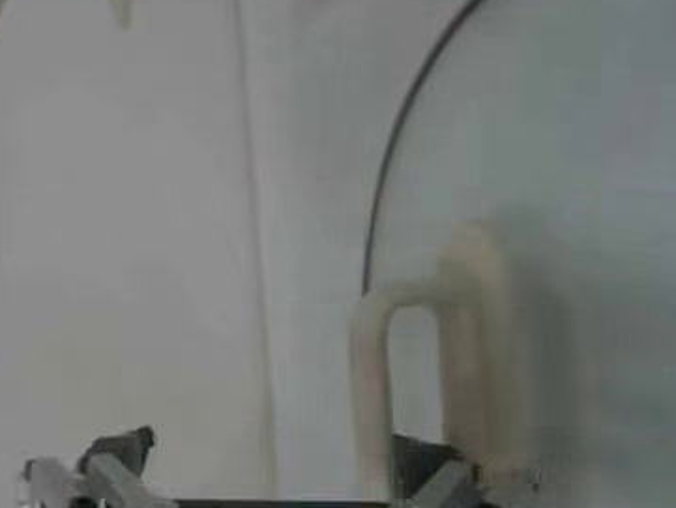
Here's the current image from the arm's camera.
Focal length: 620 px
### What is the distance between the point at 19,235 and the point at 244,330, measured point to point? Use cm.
Estimated: 21.4 centimeters.

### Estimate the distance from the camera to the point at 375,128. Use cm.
Somewhere near 33.0 centimeters.

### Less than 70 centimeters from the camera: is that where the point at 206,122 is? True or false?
true

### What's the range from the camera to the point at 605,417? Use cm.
That's 20.2 centimeters.

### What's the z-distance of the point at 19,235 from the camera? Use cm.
About 49.1 centimeters.

